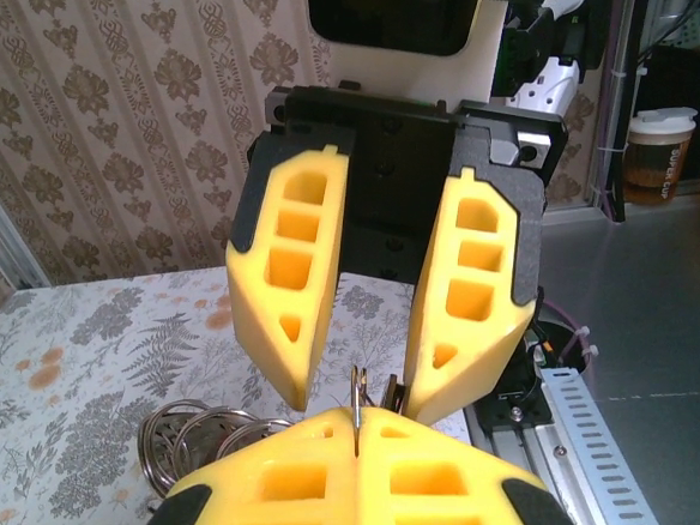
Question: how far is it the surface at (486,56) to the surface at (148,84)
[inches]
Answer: 26.2 in

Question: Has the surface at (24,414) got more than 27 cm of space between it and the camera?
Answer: yep

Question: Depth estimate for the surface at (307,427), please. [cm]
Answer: 8.1 cm

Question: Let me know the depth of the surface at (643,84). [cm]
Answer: 65.8 cm

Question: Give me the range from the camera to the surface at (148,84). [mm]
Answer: 669 mm

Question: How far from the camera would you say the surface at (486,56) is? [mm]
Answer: 129 mm

